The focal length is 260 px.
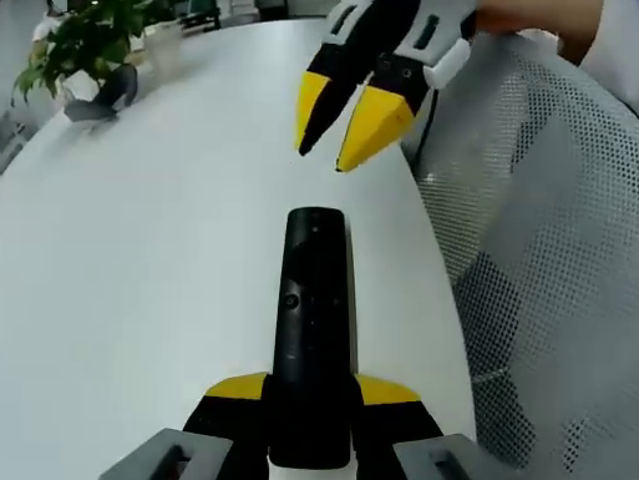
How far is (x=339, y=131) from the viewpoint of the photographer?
26.1 centimetres

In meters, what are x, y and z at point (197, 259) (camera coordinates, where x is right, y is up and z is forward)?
(-0.084, -0.014, 0.168)

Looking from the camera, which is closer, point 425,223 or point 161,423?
point 161,423

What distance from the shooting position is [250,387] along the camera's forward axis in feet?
0.289

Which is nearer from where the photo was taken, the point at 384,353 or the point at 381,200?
the point at 384,353

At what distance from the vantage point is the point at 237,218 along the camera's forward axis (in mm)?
189

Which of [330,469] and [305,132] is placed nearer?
[330,469]

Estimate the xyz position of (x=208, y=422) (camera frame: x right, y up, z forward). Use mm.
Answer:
(-34, -56, 61)

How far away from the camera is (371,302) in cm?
15.1

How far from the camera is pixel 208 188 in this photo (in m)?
0.210

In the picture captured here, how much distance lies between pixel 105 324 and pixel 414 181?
0.891ft

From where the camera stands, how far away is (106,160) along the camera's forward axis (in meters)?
0.256

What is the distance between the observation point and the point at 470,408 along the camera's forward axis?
4.32 inches

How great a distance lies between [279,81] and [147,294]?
36.2 centimetres

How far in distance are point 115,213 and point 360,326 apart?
237mm

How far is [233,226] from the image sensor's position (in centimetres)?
18.5

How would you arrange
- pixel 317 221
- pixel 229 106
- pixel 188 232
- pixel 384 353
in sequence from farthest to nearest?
pixel 229 106 → pixel 188 232 → pixel 317 221 → pixel 384 353

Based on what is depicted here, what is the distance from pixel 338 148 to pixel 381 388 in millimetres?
211

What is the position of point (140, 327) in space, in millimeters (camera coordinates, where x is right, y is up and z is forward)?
(-117, -56, 136)

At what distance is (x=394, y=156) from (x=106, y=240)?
0.913 ft

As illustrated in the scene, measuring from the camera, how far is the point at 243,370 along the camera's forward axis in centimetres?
12.6

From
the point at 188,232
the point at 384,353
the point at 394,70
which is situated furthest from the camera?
the point at 188,232

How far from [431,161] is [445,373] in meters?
0.179
